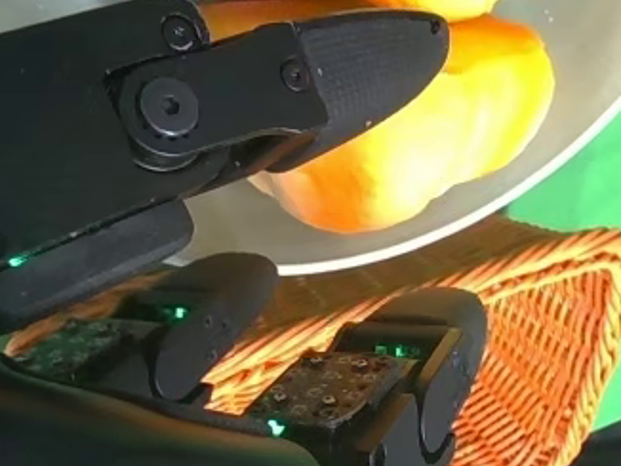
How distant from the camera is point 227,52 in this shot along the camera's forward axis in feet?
0.29

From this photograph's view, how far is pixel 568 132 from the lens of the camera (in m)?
0.22

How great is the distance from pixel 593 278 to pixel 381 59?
0.754ft

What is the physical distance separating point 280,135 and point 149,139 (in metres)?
0.02

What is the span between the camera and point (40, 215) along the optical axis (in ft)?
0.25

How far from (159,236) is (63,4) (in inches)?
6.11

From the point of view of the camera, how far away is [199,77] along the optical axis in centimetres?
8.5

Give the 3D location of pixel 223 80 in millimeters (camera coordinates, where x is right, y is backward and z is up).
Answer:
(-10, -87, 17)

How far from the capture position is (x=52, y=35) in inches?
3.11

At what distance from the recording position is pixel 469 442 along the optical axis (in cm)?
40.3

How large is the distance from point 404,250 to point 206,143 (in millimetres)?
140

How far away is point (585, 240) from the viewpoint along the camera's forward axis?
10.76 inches

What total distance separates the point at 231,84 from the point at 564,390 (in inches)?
12.63

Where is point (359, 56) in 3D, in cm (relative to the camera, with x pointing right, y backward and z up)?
(0.7, -10.1, 2.3)

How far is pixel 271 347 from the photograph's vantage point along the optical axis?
0.794ft

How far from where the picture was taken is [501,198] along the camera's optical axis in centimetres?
22.0

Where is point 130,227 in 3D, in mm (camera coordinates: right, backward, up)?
(-20, -82, 1)
